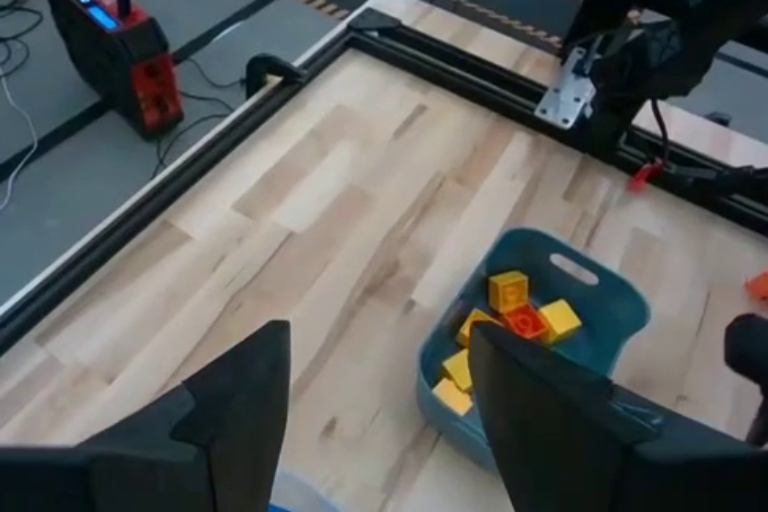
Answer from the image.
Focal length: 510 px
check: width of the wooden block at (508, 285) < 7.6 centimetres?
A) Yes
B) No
A
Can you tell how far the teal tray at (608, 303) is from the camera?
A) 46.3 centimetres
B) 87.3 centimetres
A
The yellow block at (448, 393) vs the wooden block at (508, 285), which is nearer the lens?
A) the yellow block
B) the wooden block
A
